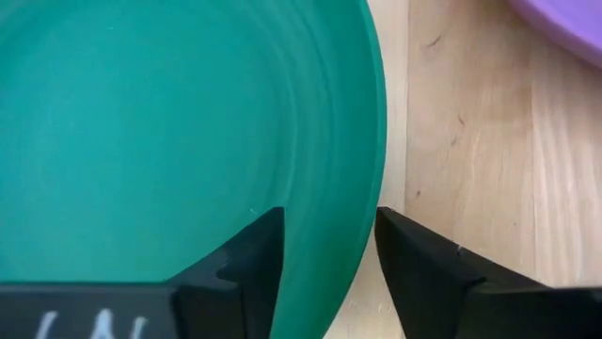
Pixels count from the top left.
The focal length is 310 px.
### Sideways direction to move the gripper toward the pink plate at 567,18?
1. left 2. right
2

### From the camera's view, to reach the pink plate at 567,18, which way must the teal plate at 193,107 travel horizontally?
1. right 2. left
1

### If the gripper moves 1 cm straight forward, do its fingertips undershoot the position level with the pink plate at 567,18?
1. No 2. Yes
2

